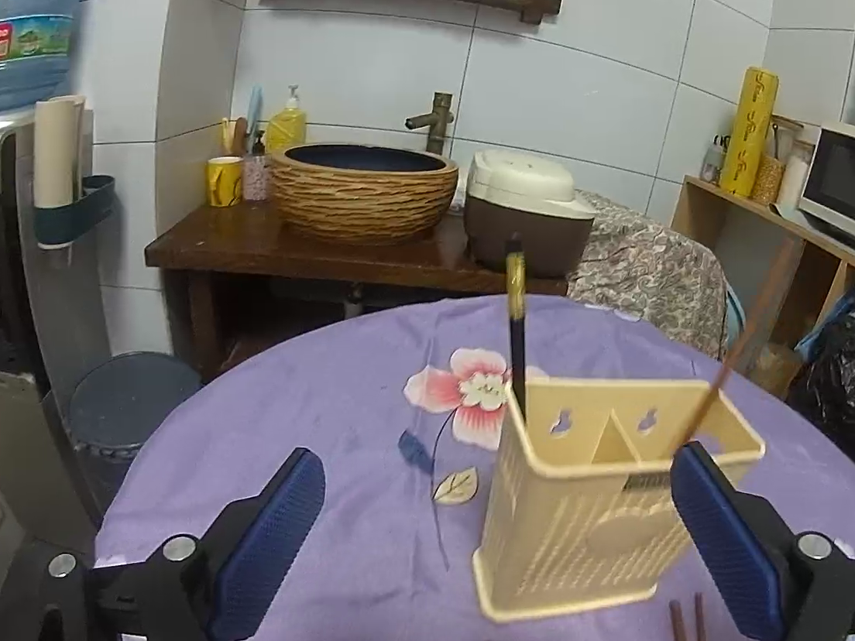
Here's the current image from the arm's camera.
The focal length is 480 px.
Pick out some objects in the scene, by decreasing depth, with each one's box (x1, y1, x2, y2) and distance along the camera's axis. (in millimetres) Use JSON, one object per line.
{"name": "yellow mug", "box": [206, 156, 242, 207], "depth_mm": 905}
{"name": "woven basin sink", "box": [270, 143, 458, 244], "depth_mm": 752}
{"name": "wooden chopstick", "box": [506, 234, 527, 422], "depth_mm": 231}
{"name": "cream plastic utensil holder", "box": [472, 379, 766, 623], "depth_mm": 219}

